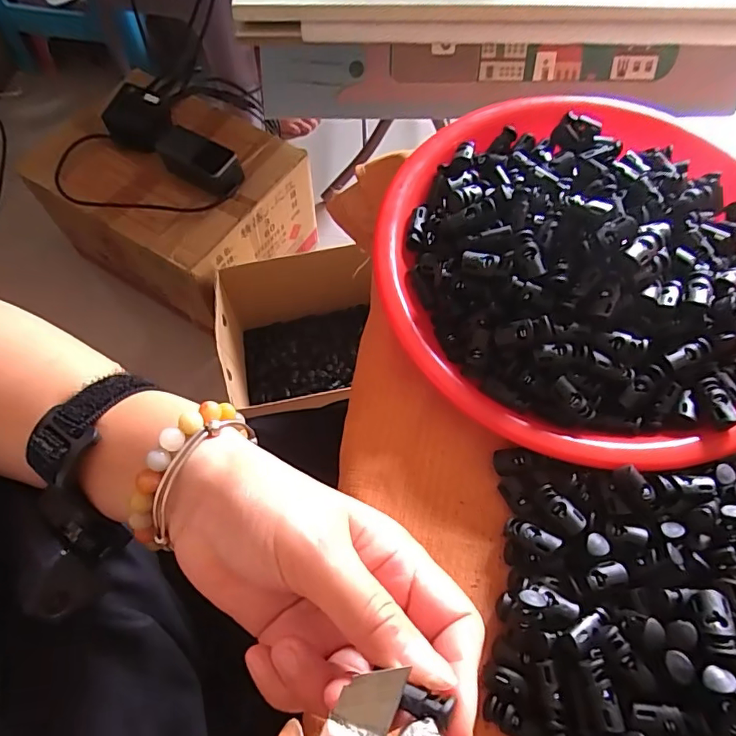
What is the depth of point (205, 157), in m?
0.73
